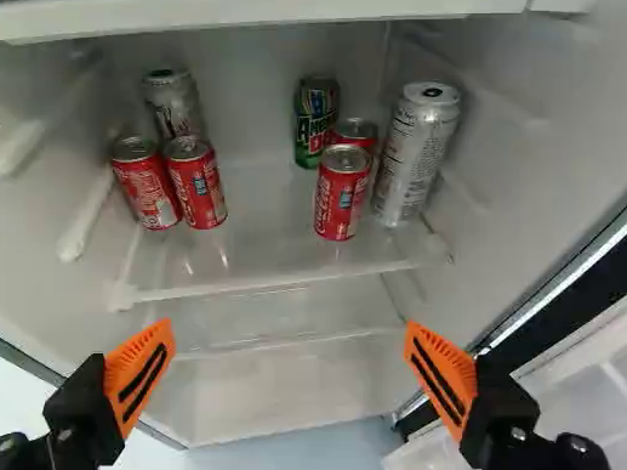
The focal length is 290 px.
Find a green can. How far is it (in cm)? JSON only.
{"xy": [317, 96], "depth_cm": 38.7}
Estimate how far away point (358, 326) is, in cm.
53.8
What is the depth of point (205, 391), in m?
0.60
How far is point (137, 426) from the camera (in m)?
0.41
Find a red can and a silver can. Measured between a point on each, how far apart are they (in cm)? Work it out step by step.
Red can: at (189, 156), depth ≈ 31.5 cm
Silver can: at (427, 113), depth ≈ 27.5 cm
Gap in the image plane ≈ 24.3 cm
Depth gap = 31.5 - 27.5 = 4.0 cm
Straight-line distance = √(gap in the image plane² + depth gap²) = √(24.3² + 4.0²) = 24.6 cm
